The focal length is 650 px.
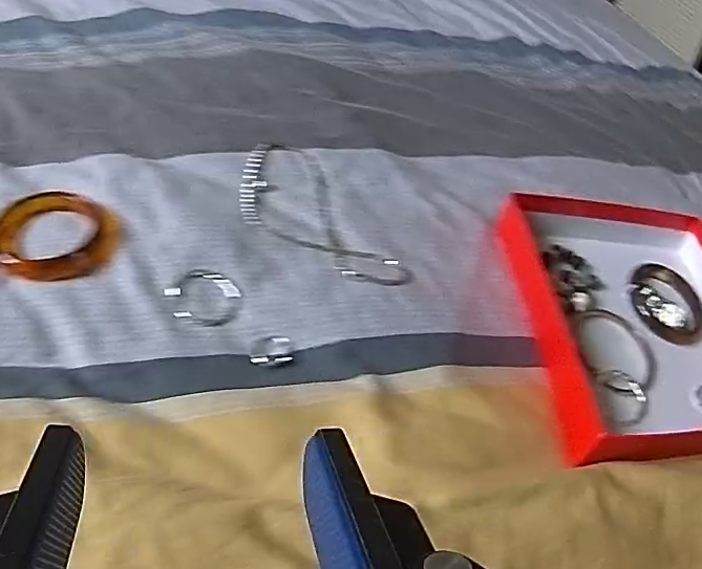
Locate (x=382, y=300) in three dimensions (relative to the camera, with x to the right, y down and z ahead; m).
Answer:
(0.020, 0.010, 0.400)

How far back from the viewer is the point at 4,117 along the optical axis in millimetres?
451

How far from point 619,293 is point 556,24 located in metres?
0.60

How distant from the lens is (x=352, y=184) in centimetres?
47.9

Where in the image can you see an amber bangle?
(56, 238)

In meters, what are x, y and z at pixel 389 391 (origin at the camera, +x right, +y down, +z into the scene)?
(0.022, 0.058, 0.354)

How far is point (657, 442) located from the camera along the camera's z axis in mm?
354

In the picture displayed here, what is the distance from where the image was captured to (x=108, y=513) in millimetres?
264

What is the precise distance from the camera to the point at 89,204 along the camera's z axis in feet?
1.29

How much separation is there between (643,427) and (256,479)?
261 mm

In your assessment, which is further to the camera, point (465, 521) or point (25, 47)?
point (25, 47)

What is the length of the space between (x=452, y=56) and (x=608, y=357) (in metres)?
0.41

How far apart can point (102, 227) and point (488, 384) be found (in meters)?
0.26

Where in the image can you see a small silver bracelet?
[206, 296]

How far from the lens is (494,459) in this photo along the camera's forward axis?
0.34m

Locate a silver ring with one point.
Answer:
[271, 353]

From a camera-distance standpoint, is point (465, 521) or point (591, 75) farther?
point (591, 75)

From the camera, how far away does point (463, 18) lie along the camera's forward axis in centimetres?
80.0

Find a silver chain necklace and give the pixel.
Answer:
[311, 215]

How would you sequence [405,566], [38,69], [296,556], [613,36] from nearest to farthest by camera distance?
[405,566] → [296,556] → [38,69] → [613,36]

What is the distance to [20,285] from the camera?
0.34 m
